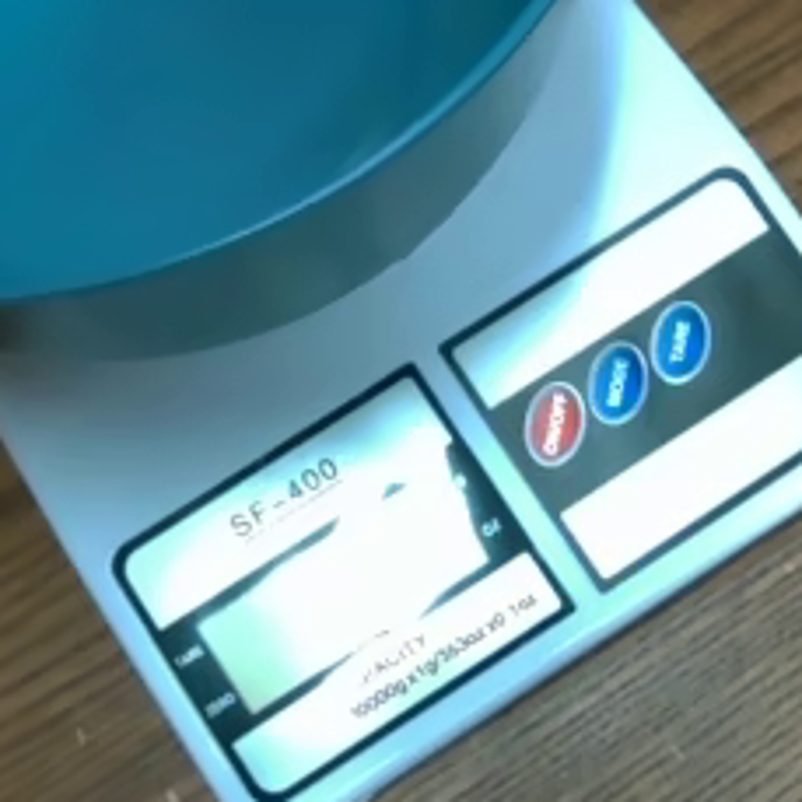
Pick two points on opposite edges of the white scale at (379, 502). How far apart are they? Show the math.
Actual size ≈ 15.1 cm
Opposite edges: (104, 611), (774, 184)
Size in the image = √((774 - 104)² + (611 - 184)²) = 794 px
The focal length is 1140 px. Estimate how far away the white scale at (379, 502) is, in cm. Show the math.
Depth = focal length · actual size / size in the image = 1140 · 15.1 / 794 = 21.7 cm
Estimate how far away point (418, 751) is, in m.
0.21
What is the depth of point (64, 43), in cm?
21.7
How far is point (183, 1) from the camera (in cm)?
21.9
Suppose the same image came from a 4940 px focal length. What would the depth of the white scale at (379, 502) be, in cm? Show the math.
Depth = focal length · actual size / size in the image = 4940 · 15.1 / 794 = 93.9 cm
